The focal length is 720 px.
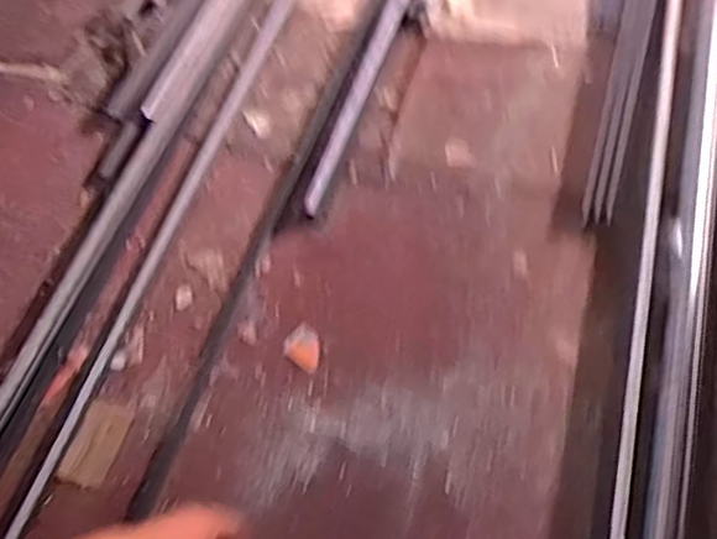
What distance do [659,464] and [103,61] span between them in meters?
1.965

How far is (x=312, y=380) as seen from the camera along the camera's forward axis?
5.738 feet

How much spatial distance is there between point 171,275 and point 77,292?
248mm

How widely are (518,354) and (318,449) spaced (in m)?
0.535

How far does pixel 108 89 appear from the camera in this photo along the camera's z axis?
2.262 meters

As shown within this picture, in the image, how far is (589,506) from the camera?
1.547 metres

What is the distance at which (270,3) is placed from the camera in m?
2.391

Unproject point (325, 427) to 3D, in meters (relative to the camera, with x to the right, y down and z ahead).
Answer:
(-0.077, 0.369, 1.691)

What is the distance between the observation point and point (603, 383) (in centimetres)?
168.5

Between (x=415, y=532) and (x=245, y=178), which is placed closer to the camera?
(x=415, y=532)

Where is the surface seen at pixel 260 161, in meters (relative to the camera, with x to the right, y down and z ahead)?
(-0.287, -0.316, 2.111)

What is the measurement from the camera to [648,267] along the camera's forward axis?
5.862ft

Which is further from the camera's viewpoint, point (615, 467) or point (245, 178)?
point (245, 178)

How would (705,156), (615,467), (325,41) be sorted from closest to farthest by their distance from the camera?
(615,467) → (705,156) → (325,41)

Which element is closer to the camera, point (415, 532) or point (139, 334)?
point (415, 532)

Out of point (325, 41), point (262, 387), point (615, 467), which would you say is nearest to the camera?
point (615, 467)

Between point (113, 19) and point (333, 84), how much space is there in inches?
31.26

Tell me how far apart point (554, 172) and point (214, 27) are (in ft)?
3.886

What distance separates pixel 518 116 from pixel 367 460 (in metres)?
1.094

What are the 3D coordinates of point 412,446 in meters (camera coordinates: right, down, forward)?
(0.123, 0.407, 1.660)

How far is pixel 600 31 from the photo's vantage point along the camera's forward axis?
229.3cm

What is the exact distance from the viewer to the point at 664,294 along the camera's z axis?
1748 millimetres

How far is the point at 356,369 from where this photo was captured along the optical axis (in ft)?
5.844
